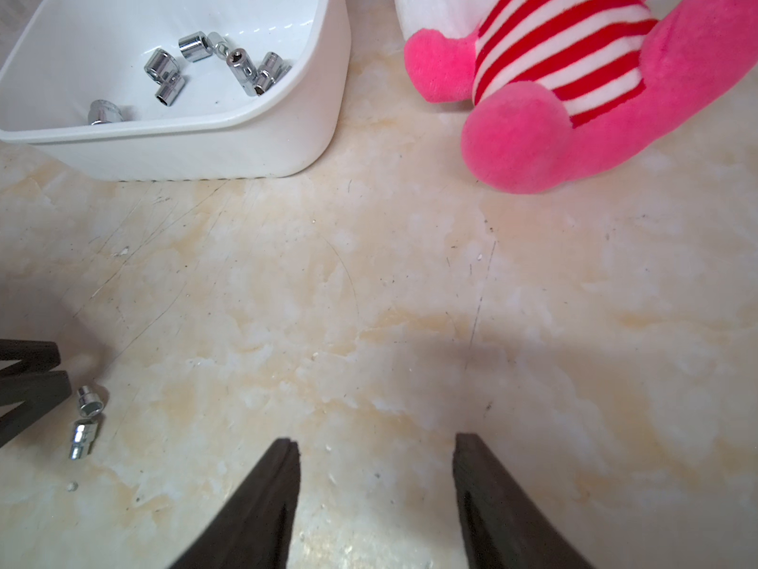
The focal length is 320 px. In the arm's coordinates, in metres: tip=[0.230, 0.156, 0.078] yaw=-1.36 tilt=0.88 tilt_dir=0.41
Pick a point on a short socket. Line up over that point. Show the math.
Short socket: at (162, 66)
Where the gripper would land: (403, 447)
Offset right in the image ≈ -0.198 m
Offset up in the image ≈ 0.273 m
Image right, in the arm's axes = (cos(yaw), sin(yaw)) = (cos(-1.36), sin(-1.36)) = (0.209, -0.978)
Image up, in the arm's axes = (-sin(yaw), cos(yaw)) = (0.978, 0.209)
Move = offset right × image right + offset up × image up = -0.198 × (0.209, -0.978) + 0.273 × (0.978, 0.209) = (0.226, 0.251) m
Target = tip + move = (0.230, 0.156) + (0.226, 0.251) = (0.456, 0.407) m
Length of the move = √(0.226² + 0.251²) = 0.338 m
Lined up before moving (within 0.02 m)? 0.338 ≥ 0.02, so no
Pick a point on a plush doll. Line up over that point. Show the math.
Plush doll: at (582, 78)
Where the gripper would land: (403, 447)
Offset right in the image ≈ 0.089 m
Offset up in the image ≈ 0.137 m
Image right, in the arm's axes = (cos(yaw), sin(yaw)) = (cos(-1.36), sin(-1.36)) = (0.209, -0.978)
Image up, in the arm's axes = (-sin(yaw), cos(yaw)) = (0.978, 0.209)
Move = offset right × image right + offset up × image up = 0.089 × (0.209, -0.978) + 0.137 × (0.978, 0.209) = (0.153, -0.058) m
Target = tip + move = (0.230, 0.156) + (0.153, -0.058) = (0.383, 0.098) m
Length of the move = √(0.153² + (-0.058)²) = 0.164 m
Lined up before moving (within 0.02 m)? 0.164 ≥ 0.02, so no
